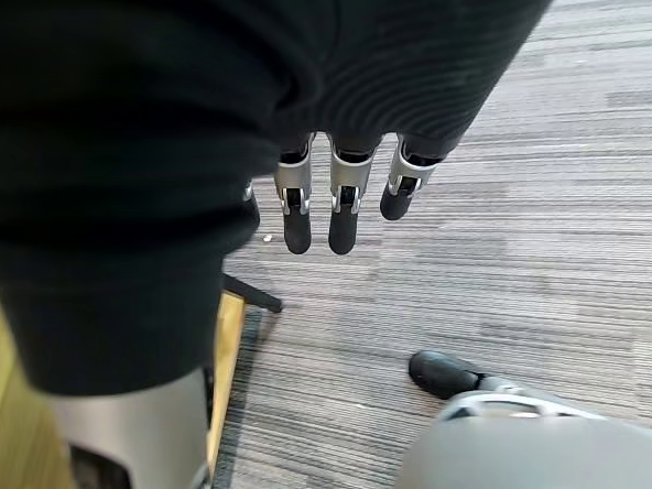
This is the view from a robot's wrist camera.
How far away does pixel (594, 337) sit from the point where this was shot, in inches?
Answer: About 18.3 inches.
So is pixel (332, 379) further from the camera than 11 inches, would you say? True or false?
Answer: True.
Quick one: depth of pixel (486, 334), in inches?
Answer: About 20.0 inches.
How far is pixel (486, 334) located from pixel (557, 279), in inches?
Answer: About 5.3 inches.
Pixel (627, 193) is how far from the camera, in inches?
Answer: About 20.1 inches.
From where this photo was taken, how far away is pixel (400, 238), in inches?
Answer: About 23.5 inches.
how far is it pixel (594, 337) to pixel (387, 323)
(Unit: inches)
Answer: About 11.5 inches.
